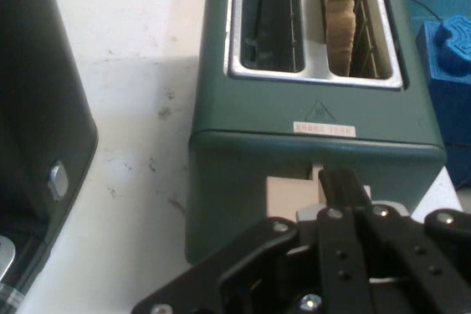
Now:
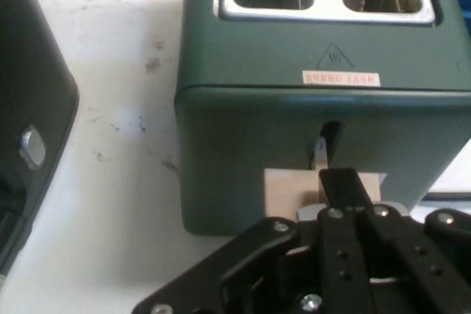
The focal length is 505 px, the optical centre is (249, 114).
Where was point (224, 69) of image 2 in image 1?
[230, 118]
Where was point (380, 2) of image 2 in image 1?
[361, 69]
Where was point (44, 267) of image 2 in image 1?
[59, 289]
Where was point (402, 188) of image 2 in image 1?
hidden
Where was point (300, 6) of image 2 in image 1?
[295, 69]
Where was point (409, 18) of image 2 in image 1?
[381, 83]
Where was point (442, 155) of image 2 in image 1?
[409, 197]
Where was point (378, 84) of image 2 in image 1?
[354, 135]
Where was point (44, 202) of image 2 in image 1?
[62, 231]
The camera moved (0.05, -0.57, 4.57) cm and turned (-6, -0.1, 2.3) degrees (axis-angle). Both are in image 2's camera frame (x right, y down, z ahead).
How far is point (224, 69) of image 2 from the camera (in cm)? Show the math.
Same point in image 1: (230, 118)
Lens distortion: small
With the camera's turn undone = (230, 118) rotated by (6, 0.1, -2.3) degrees = (230, 66)
Shift in x = 230 − 224 = 6 px, too small to triangulate
Depth by eye ≈ 19.7 cm
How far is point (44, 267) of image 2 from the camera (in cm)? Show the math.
Same point in image 1: (59, 289)
Lens distortion: small
With the camera's turn undone = (59, 289) rotated by (6, 0.1, -2.3) degrees = (72, 239)
Shift in x = 72 − 44 = 28 px
Pixels from centre = 72 − 249 = -177 px
Depth = (focal length × move right − pixels from centre × move ahead) ÷ shift = (505 × 0.05 − (-177) × 4.57) ÷ 28 = (25.25 − (-808.89)) ÷ 28 = 834.14 ÷ 28 = 29.8 cm
